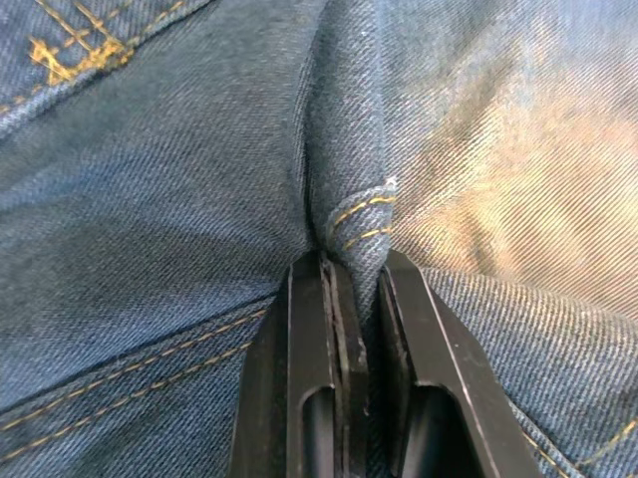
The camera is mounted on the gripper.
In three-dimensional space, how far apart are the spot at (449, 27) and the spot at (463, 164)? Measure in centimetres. Around 4 cm, point to point.
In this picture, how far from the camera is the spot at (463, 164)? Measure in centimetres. Looks like 11 cm.
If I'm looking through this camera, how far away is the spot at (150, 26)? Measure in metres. I'd say 0.10 m.
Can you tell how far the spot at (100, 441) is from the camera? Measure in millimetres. It's roughly 79 mm from the lens.
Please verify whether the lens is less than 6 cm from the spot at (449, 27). No
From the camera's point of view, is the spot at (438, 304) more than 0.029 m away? Yes
